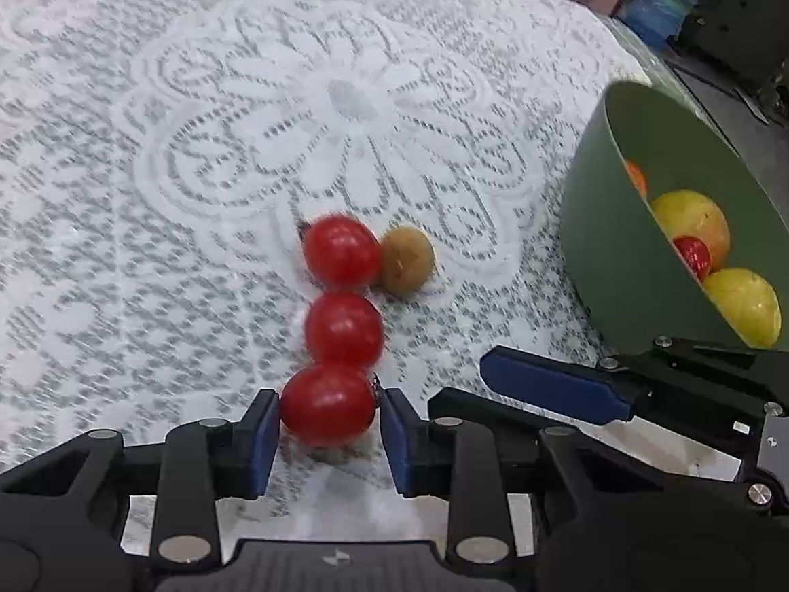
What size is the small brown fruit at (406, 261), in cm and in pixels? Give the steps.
Actual size ≈ 3.1 cm
Opposite edges: (403, 299), (410, 225)
Size in pixels = √((410 - 403)² + (299 - 225)²) = 74 px
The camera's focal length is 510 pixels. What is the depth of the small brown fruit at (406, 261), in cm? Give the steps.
Depth = focal length × actual size / size in pixels = 510 × 3.1 / 74 = 21.4 cm
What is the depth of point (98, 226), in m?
0.196
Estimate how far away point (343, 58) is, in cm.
30.5
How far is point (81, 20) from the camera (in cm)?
26.3
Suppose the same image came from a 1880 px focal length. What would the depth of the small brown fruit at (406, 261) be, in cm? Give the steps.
Depth = focal length × actual size / size in pixels = 1880 × 3.1 / 74 = 78.8 cm
